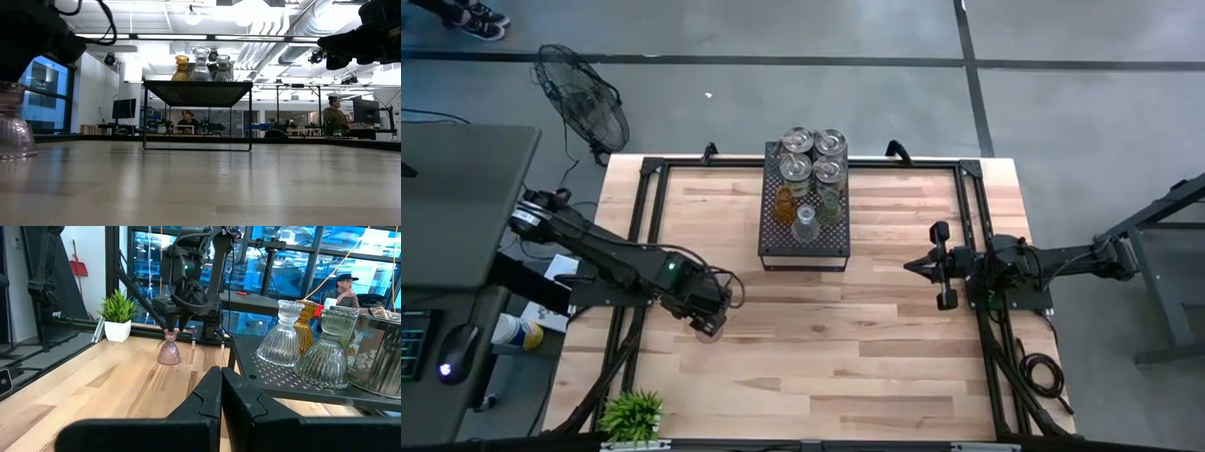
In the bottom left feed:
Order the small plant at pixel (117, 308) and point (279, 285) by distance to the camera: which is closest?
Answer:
small plant at pixel (117, 308)
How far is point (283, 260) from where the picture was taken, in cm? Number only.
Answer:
286.7
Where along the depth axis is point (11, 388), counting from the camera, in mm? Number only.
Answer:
370
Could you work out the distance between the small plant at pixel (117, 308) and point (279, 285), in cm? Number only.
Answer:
275.9
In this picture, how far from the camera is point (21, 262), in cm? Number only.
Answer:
213.7
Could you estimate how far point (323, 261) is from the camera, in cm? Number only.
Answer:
281.3
